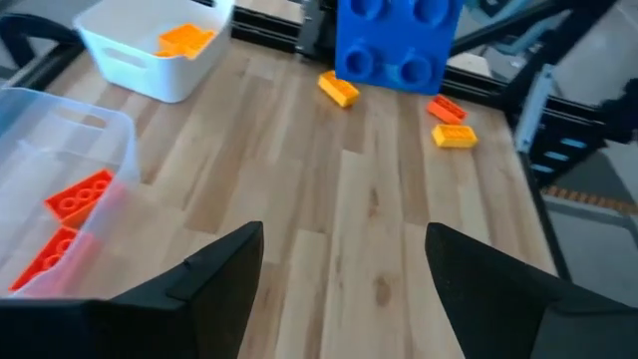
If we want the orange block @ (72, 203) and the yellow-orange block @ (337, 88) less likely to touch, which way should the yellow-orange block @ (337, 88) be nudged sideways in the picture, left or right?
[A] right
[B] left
A

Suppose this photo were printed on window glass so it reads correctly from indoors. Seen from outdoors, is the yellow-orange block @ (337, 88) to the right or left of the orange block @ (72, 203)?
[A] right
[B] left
B

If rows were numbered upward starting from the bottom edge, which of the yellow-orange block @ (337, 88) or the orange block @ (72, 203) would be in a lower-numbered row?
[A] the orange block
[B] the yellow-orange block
A

